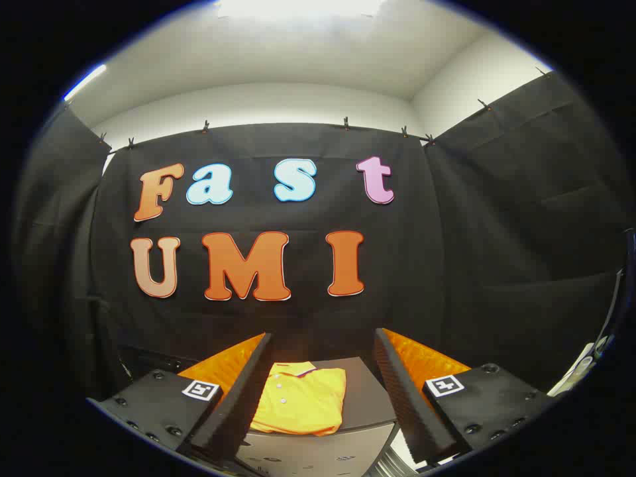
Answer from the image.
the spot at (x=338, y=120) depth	1248 millimeters
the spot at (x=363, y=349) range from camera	884 millimeters
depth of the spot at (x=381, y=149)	1134 millimeters
